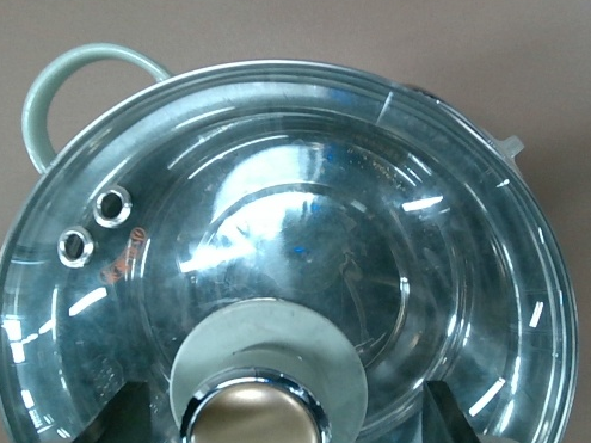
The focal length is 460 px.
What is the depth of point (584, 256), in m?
0.316
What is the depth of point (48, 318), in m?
0.199
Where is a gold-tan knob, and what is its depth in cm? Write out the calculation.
Pixel: (254, 437)
Edge pixels: (188, 439), (325, 439)
Size in pixels = 325 - 188 = 137 px
True size ~ 4.0 cm
Distance = focal length * true size / size in pixels = 460 * 4.0 / 137 = 13.4 cm
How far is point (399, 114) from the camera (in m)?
0.171
